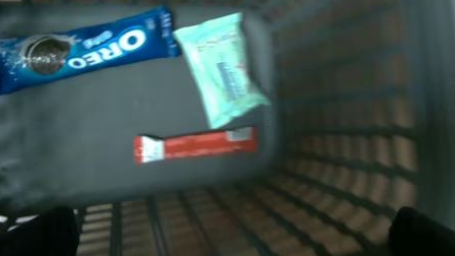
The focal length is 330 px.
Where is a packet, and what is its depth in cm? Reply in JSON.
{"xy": [37, 60], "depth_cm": 34.5}
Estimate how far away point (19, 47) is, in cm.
34.1
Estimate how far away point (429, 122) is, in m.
0.247
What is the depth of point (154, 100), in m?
0.408
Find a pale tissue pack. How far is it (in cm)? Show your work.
Position in the image: (212, 41)
Edge pixels: (207, 22), (238, 115)
Span in pixels = √((238 − 207)² + (115 − 22)²) = 98 px
True span ≈ 12.4 cm
Depth = focal length × true span / span in pixels = 330 × 12.4 / 98 = 41.8 cm
